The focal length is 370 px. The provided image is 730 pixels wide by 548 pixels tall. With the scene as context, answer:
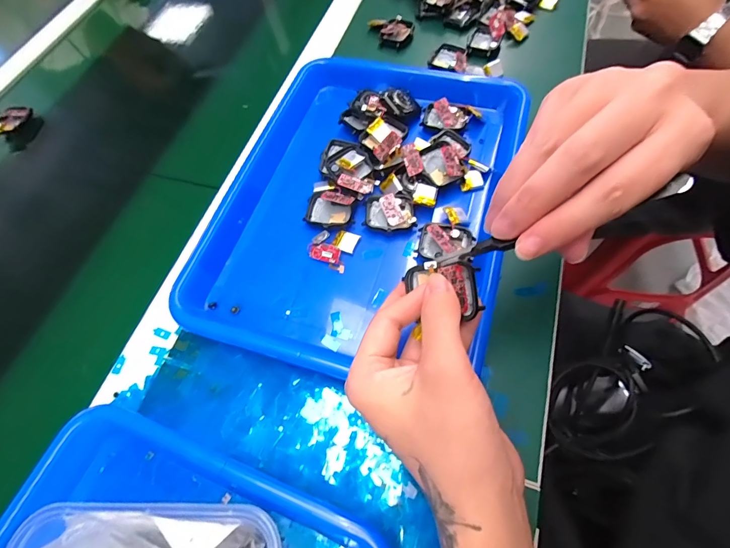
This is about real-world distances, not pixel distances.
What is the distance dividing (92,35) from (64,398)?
965 millimetres

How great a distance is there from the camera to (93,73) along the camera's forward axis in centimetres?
104.2

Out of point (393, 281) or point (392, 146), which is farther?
point (392, 146)

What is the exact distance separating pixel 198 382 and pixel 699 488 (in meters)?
0.38

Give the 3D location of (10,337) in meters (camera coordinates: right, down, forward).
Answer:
(-0.923, 0.164, 0.961)

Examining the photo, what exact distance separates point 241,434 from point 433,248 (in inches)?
8.34

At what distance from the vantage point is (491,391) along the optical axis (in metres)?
0.28

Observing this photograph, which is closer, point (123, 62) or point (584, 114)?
point (584, 114)

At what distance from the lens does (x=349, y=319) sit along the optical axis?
30.4cm

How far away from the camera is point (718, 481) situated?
260 mm

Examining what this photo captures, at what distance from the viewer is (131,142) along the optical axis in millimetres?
1198

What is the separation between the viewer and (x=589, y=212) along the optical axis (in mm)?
169

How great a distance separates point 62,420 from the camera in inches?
37.84

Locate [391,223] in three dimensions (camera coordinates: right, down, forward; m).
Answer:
(0.024, -0.045, 0.332)

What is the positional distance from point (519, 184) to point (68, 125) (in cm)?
137.6

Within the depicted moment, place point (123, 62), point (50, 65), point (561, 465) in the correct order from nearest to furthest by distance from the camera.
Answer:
point (561, 465) → point (50, 65) → point (123, 62)

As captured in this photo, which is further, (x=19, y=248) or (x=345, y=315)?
(x=19, y=248)

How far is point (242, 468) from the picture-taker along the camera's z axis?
0.804ft

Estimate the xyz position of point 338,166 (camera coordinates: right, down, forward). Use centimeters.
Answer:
(-2.5, -10.2, 35.3)

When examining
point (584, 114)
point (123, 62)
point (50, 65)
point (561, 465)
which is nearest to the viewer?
point (584, 114)

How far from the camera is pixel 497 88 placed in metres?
0.38

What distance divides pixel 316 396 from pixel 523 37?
0.47 m

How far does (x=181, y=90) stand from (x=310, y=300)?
1195mm
